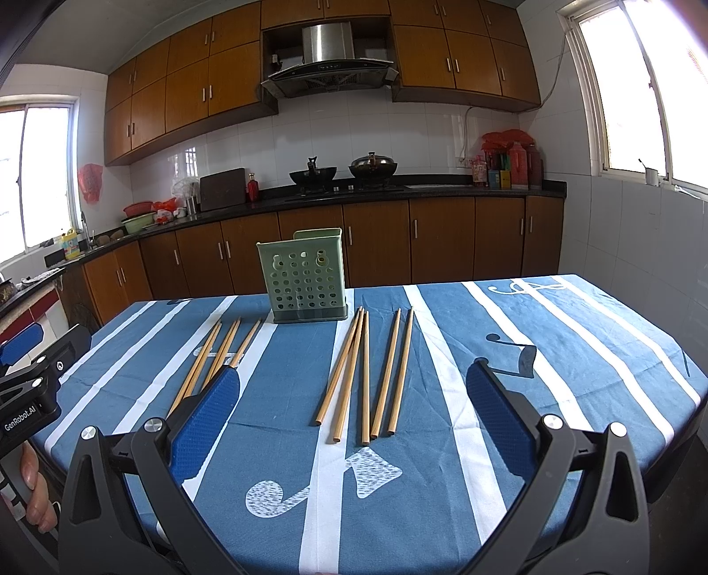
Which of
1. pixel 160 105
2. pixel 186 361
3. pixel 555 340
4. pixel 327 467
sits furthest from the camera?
pixel 160 105

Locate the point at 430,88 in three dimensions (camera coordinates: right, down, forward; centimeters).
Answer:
(49.6, -128.9, 137.5)

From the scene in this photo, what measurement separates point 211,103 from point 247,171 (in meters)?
0.65

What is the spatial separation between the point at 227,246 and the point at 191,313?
45.84 inches

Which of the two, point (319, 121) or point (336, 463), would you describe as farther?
point (319, 121)

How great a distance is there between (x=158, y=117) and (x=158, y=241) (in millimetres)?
985

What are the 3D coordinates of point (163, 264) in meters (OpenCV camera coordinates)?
(-1.341, -0.163, 1.588)

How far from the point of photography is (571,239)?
1.41 m

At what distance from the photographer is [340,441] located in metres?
0.23

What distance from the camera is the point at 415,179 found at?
1929 mm

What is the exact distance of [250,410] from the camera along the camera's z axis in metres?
0.27

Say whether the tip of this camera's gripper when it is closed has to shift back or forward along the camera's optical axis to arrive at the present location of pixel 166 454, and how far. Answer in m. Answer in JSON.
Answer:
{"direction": "back", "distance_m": 0.075}

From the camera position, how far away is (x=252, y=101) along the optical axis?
1388 mm

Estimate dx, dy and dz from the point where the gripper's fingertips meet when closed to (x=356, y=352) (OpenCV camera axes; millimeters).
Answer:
(3, 49, 227)

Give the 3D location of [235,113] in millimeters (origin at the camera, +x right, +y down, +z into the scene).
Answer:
(-823, -1214, 1497)

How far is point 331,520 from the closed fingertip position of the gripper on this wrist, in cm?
14.4

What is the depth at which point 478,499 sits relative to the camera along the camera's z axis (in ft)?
0.50

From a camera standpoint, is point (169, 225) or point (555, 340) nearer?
point (555, 340)

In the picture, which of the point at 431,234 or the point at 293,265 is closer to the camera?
the point at 293,265

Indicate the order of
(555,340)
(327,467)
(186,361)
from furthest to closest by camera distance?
(186,361), (555,340), (327,467)

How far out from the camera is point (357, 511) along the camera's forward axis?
0.523 ft

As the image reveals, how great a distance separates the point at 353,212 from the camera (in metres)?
1.49

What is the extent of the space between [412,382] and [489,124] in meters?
2.28

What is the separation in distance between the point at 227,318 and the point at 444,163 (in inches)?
77.47

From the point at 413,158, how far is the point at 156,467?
2.16 meters

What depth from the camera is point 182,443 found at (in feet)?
0.20

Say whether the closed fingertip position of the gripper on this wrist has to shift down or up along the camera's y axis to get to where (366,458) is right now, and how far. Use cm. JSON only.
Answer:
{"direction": "down", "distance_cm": 11.5}
